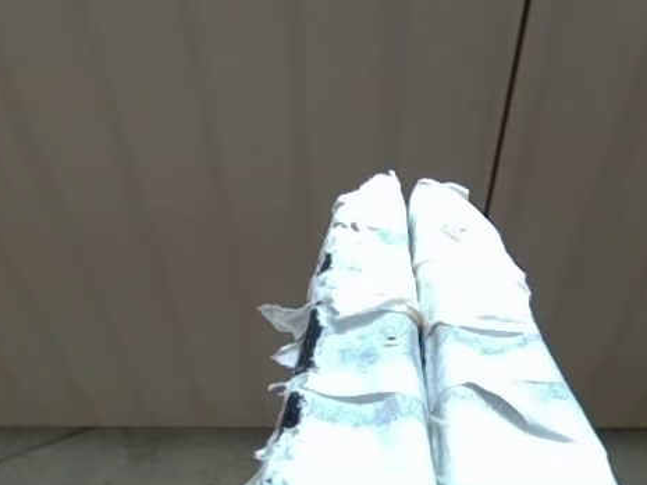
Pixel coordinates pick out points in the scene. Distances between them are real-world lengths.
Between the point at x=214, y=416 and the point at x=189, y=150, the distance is 33 cm.
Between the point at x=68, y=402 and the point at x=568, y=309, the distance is 39 cm.
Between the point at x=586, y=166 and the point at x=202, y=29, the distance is 21 cm.
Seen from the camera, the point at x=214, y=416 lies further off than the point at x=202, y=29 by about 34 cm.
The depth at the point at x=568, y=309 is 58 cm.
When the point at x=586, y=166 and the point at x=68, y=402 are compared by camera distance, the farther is the point at x=68, y=402.
